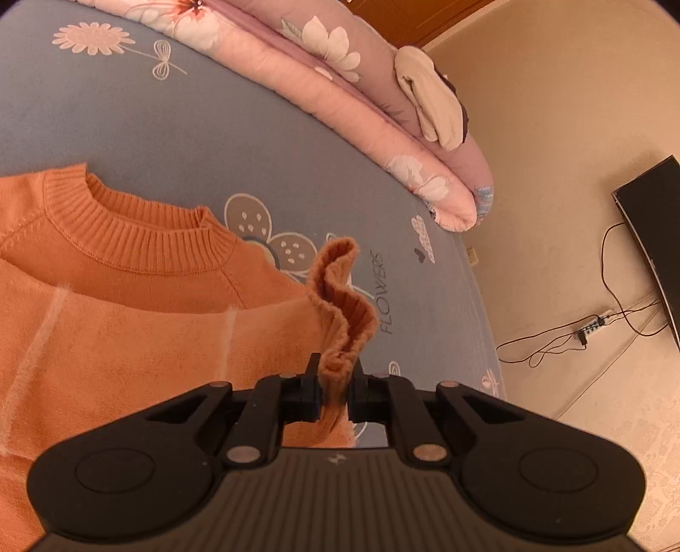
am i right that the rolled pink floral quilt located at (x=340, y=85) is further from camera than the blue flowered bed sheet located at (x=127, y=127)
yes
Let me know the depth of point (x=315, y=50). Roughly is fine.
46 centimeters.
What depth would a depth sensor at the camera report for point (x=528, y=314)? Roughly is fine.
The depth is 124 centimeters.
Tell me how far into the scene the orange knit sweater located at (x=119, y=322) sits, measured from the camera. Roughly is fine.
About 19 centimeters from the camera.
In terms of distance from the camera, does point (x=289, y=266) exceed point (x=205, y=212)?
yes
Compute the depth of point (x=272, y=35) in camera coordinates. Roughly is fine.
Maybe 42 centimeters.
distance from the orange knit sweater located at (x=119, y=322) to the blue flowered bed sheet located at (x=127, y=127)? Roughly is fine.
Around 24 centimeters, point to point.
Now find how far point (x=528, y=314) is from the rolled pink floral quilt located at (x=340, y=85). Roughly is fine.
Around 122 centimeters.
